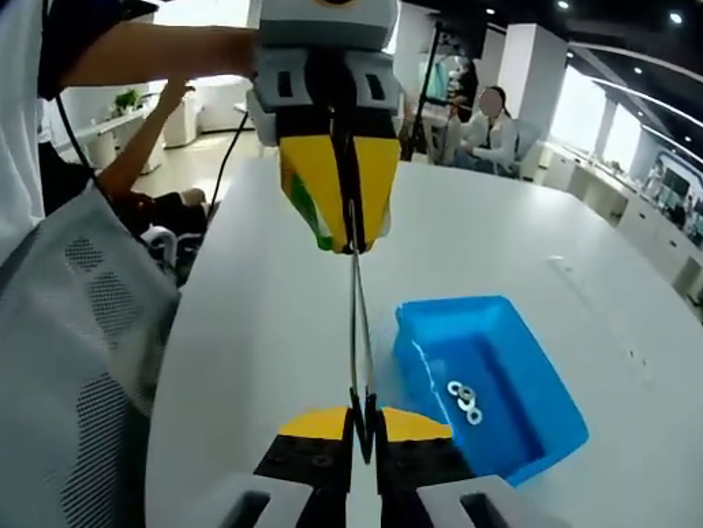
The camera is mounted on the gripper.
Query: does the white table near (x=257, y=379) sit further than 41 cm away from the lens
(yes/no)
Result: No.
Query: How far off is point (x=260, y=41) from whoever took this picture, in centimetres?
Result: It's about 12.2 cm away.
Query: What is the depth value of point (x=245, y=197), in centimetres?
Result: 49.3 cm, roughly.
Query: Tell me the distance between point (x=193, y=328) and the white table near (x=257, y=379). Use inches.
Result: About 3.6 in apart.
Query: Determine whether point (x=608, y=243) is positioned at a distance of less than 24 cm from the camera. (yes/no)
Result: No.
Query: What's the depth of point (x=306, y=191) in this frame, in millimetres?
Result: 107 mm.
